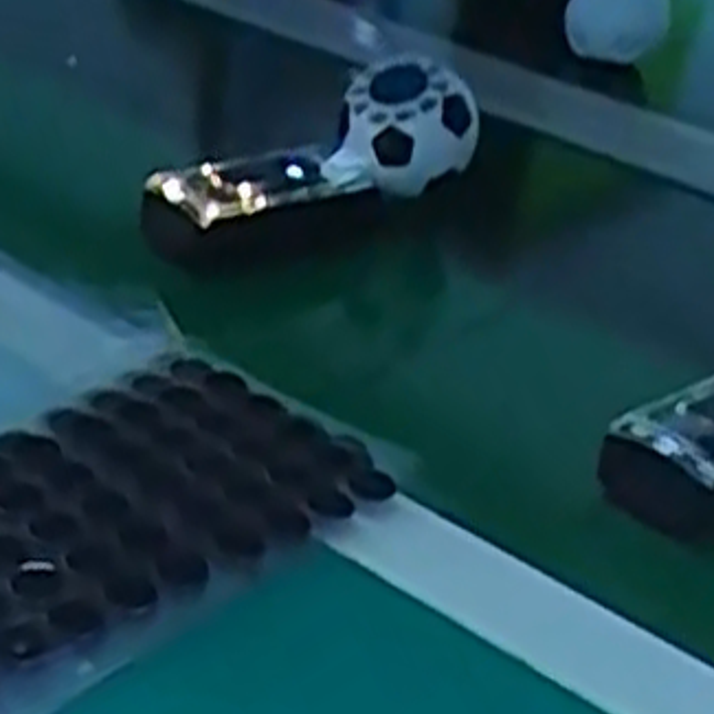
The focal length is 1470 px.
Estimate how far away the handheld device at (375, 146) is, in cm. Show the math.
Edges: (196, 229), (471, 90)
Real span ≈ 13.4 cm
Span in the image = √((471 − 196)² + (229 − 90)²) = 308 px
Depth = focal length × real span ÷ span in the image = 1470 × 13.4 ÷ 308 = 64.0 cm
